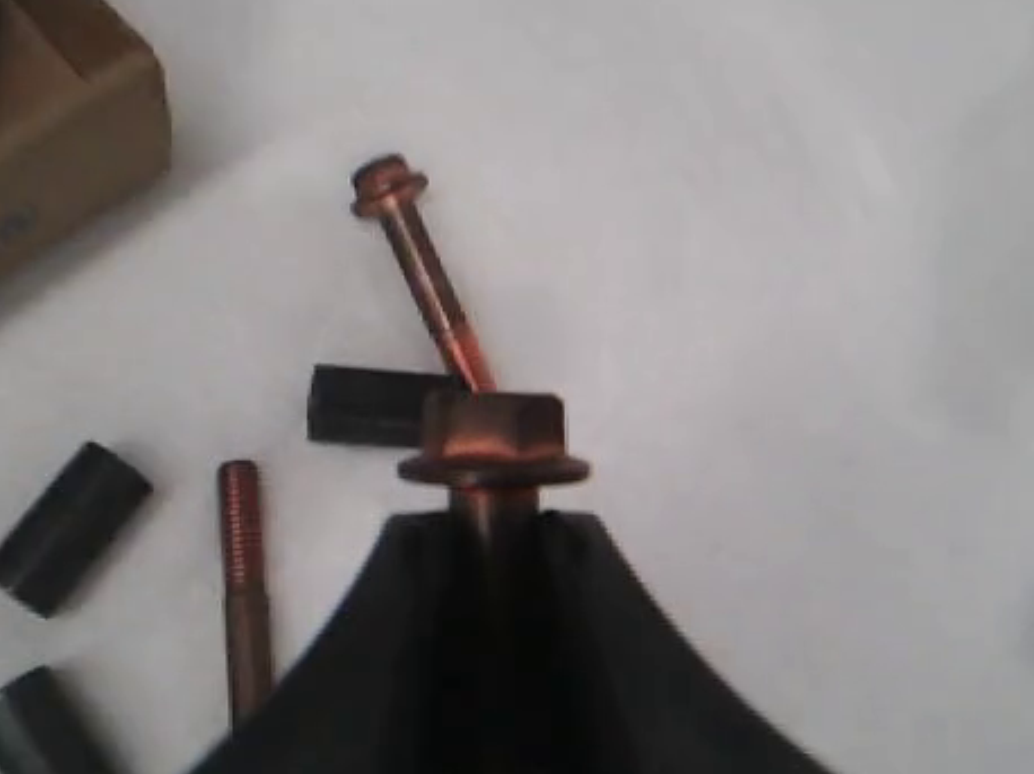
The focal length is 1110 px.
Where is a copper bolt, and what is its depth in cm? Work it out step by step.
Pixel: (384, 188)
Opposite edges: (378, 161), (447, 366)
Size in pixels = √((447 - 378)² + (366 - 161)²) = 216 px
True size ≈ 4.9 cm
Depth = focal length × true size / size in pixels = 1110 × 4.9 / 216 = 25.2 cm
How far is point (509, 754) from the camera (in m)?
0.104
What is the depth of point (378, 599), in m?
0.095
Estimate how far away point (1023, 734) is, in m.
0.260
